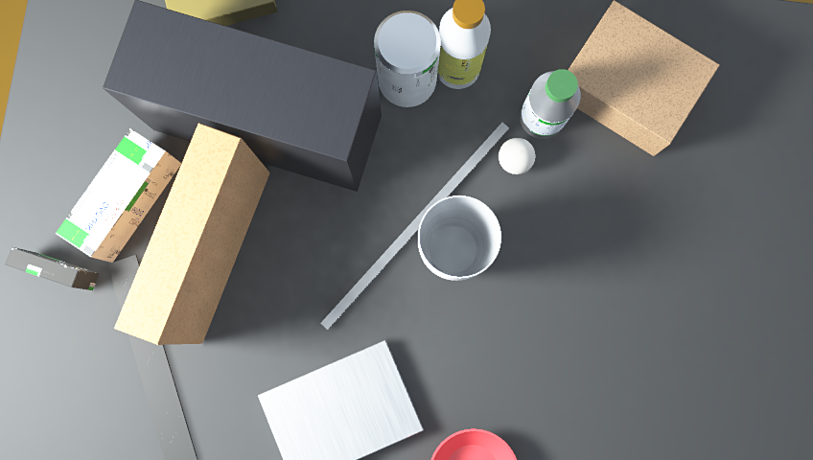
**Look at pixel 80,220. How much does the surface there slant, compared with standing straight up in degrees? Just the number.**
90

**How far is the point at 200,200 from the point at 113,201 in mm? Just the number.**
151

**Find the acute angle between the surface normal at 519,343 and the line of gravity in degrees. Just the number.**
0

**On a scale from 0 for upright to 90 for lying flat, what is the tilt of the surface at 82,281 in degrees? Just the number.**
0

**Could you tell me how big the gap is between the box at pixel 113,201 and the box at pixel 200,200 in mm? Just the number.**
54

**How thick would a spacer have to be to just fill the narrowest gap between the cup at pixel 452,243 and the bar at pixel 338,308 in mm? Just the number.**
14

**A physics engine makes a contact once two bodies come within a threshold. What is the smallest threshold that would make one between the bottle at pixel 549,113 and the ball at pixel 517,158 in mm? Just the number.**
14

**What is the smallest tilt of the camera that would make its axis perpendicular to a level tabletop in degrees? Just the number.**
8

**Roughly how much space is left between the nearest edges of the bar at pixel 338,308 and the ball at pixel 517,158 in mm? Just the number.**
10

